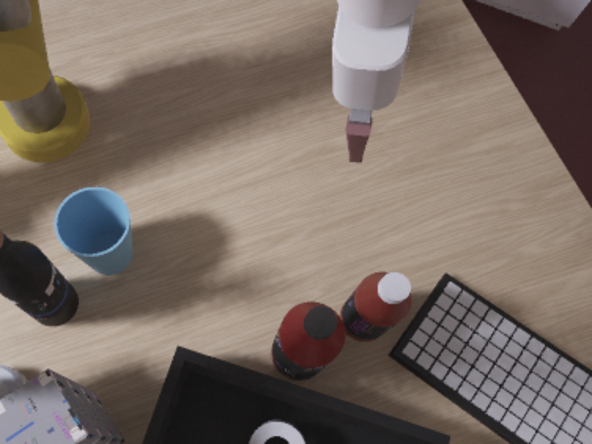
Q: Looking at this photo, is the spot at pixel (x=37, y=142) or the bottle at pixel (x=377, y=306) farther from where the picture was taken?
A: It's the spot at pixel (x=37, y=142).
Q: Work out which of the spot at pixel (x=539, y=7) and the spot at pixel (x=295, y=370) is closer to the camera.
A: The spot at pixel (x=295, y=370), by the look of it.
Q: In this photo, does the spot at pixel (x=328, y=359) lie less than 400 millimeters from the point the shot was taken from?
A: No.
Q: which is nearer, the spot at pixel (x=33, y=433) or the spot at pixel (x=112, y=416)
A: Pretty sure it's the spot at pixel (x=33, y=433).
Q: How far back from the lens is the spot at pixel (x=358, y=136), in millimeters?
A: That's 415 millimeters.
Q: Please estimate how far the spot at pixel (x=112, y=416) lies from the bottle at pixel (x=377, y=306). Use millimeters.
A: Roughly 328 millimeters.
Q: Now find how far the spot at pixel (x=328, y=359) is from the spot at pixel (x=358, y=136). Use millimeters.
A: Looks like 244 millimeters.
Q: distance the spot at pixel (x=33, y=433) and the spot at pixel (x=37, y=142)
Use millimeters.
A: About 413 millimeters.
